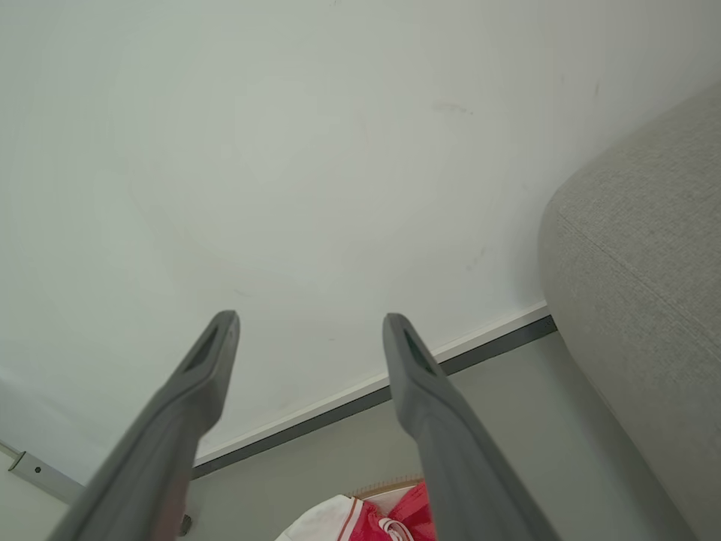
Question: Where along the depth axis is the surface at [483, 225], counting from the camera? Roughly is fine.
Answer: About 23 inches

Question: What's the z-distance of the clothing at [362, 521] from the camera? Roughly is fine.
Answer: About 18 inches

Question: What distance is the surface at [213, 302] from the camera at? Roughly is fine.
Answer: About 25 inches

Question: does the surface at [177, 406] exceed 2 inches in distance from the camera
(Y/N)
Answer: Y

